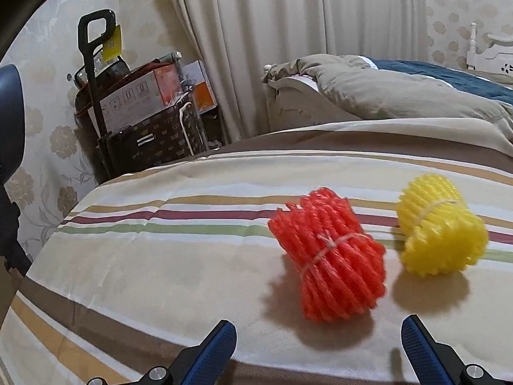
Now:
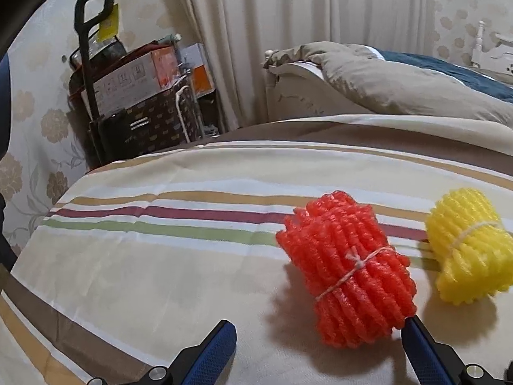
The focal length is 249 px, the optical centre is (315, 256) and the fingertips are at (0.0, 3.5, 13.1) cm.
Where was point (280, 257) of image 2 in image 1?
[270, 244]
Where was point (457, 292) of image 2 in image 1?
[419, 262]
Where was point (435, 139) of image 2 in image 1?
[415, 138]
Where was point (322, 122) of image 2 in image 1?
[310, 131]
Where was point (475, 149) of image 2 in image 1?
[455, 145]
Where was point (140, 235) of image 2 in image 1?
[150, 234]
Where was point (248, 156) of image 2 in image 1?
[245, 164]
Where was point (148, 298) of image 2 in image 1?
[158, 283]
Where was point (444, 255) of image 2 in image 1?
[408, 233]
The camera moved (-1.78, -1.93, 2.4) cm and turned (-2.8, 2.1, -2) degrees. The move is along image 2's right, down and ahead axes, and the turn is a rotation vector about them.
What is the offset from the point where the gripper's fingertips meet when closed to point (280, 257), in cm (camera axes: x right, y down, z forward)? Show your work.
Match in image 1: (270, 244)
Lens distortion: small
Corrected for the turn = (270, 244) rotated by (2.8, -2.1, 2) degrees = (261, 230)
Disparity in y = 230 - 257 = -27 px
Pixels from centre = 230 - 256 = -26 px
Depth = (focal length × move down - pixels from centre × move ahead) / disparity = (249 × (-1.93) - (-26) × 2.4) / (-27) = (-480.57 - (-62.4)) / (-27) = -418.17 / (-27) = 15.5 cm
Right of the camera = (x - centre x) × depth / focal length = (280 - 315) × 15.5 / 249 = -2.2 cm
Down from the camera = (y - centre y) × depth / focal length = (257 - 256) × 15.5 / 249 = 0.1 cm
Offset = (right, down, depth) - fingertips = (-2.2, 0.1, 15.5) - (0.0, 3.5, 13.1) = (-2.2, -3.4, 2.4) cm
Between the fingers? no
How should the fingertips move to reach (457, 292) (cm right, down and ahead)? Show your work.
Match in image 1: (419, 262)
Lens distortion: too large to triangulate
Depth ≈ 11.1 cm
Right of the camera ≈ 7.2 cm
Down from the camera ≈ 1.8 cm
Offset = (right, down, depth) - fingertips = (7.2, 1.8, 11.1) - (0.0, 3.5, 13.1) = (7.2, -1.7, -2.0) cm
Between the fingers? no
